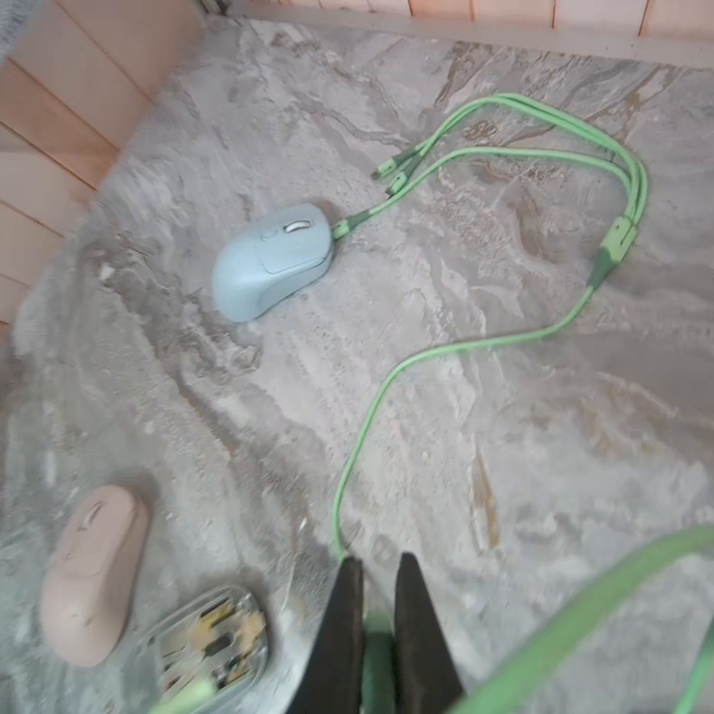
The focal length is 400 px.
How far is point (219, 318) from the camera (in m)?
0.329
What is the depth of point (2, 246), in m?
0.440
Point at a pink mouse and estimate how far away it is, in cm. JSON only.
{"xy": [88, 583], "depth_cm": 25.9}
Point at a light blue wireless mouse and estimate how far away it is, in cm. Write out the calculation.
Location: (279, 254)
Edge pixels: (213, 296), (328, 223)
Size in the image = √((328 − 213)² + (296 − 223)²) = 136 px
True size ≈ 10.1 cm
Distance = focal length × true size / size in the image = 400 × 10.1 / 136 = 29.7 cm
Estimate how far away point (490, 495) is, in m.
0.219
